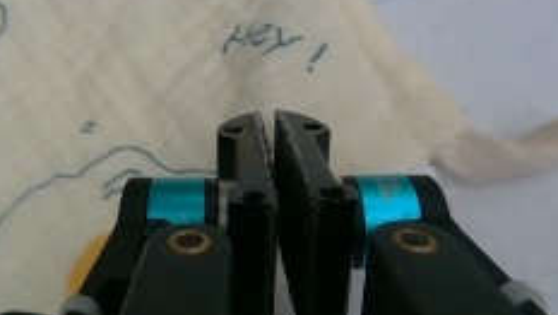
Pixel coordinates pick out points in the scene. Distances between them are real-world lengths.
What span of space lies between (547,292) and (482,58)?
0.058m

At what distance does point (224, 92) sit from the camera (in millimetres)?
138

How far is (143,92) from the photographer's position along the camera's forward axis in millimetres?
140

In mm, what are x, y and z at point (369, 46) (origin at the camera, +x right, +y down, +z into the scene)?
(23, -29, 142)

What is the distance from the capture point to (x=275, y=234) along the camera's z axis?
3.02 inches

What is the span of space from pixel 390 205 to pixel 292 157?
0.061ft

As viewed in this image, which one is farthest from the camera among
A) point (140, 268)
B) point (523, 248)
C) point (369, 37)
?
point (369, 37)

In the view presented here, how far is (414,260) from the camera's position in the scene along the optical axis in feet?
0.222

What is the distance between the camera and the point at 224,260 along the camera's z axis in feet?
0.213

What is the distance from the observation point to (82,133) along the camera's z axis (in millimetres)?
135

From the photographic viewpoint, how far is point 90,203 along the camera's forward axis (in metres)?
0.126

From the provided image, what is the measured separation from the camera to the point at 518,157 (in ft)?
0.413

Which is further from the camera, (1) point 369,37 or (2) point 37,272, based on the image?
(1) point 369,37

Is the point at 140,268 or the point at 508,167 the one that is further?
the point at 508,167

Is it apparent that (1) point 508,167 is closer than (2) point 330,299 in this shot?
No

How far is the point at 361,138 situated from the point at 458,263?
0.064 metres

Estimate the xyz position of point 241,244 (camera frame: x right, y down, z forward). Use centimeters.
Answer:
(-0.6, 1.2, 7.6)

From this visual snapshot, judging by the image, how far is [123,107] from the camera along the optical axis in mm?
138

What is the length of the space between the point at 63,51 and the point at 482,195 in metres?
0.118

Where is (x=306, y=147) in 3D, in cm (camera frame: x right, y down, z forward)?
(0.4, -0.2, 9.1)

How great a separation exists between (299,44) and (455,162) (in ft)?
0.165

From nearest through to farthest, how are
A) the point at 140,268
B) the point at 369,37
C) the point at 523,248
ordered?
the point at 140,268, the point at 523,248, the point at 369,37

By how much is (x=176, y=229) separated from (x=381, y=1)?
0.104 meters
